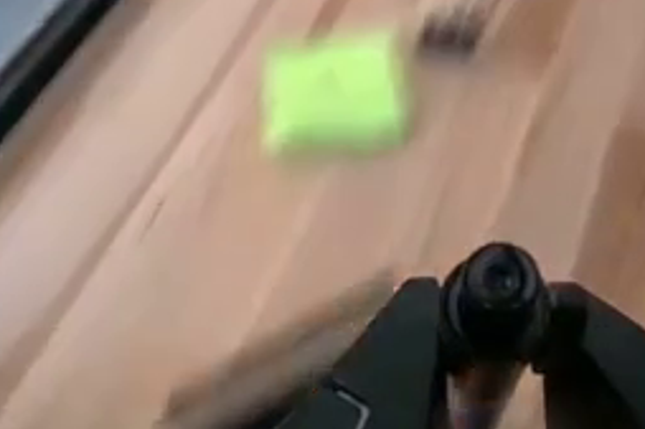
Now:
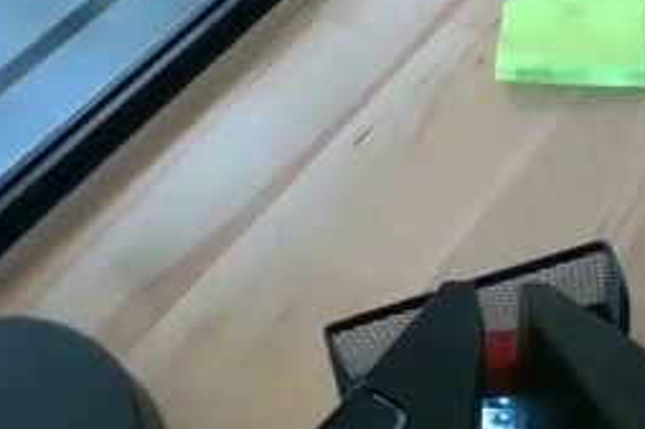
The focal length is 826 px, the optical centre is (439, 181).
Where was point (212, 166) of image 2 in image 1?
[1, 280]
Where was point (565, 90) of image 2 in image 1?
[331, 148]
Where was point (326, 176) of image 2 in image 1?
[122, 269]
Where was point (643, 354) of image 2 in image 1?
on the gripper
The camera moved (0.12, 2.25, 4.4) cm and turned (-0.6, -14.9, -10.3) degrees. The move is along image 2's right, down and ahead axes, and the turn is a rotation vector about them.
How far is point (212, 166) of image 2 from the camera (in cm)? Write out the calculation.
Same point in image 1: (1, 280)
Lens distortion: small
Without the rotation = (1, 280) rotated by (0.6, 14.9, 10.3) degrees = (239, 208)
Shift in y = 208 − 166 = 42 px
Pixels from centre = 208 − 181 = 27 px
Depth = (focal length × move down − pixels from centre × move ahead) ÷ shift = (826 × 2.25 − 27 × 4.4) ÷ 42 = (1858.5 − 118.8) ÷ 42 = 1739.7 ÷ 42 = 41.4 cm
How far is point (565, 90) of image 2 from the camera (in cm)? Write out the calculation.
Same point in image 1: (331, 148)
Lens distortion: small
Without the rotation = (331, 148) rotated by (0.6, 14.9, 10.3) degrees = (554, 140)
Shift in y = 140 − 90 = 50 px
Pixels from centre = 140 − 181 = -41 px
Depth = (focal length × move down − pixels from centre × move ahead) ÷ shift = (826 × 2.25 − (-41) × 4.4) ÷ 50 = (1858.5 − (-180.4)) ÷ 50 = 2038.9 ÷ 50 = 40.8 cm
